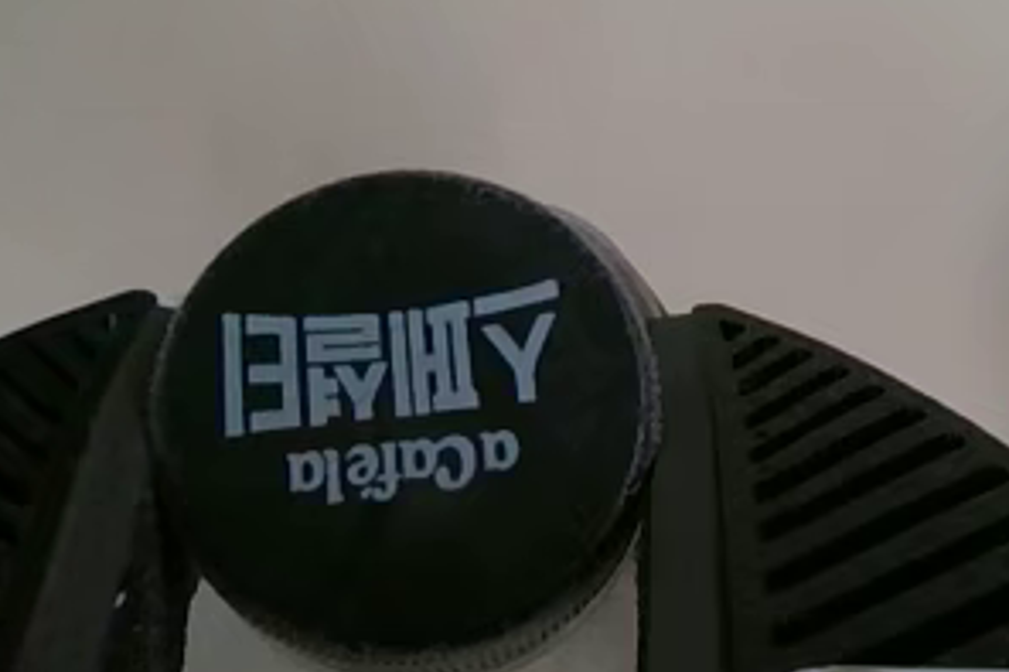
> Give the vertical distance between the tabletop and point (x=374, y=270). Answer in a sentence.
Its height is 0.192 metres.
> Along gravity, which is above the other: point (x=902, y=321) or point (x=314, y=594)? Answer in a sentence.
It's point (x=314, y=594).
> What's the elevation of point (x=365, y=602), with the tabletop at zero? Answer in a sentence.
Its height is 0.193 metres.
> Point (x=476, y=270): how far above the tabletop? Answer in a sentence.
Its height is 0.193 metres.
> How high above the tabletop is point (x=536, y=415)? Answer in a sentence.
Its height is 0.193 metres.
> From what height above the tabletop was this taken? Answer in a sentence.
It's 0.293 metres up.
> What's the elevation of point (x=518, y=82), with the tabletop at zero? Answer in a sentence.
It's 0.000 metres up.
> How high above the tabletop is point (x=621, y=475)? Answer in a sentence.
It's 0.193 metres up.
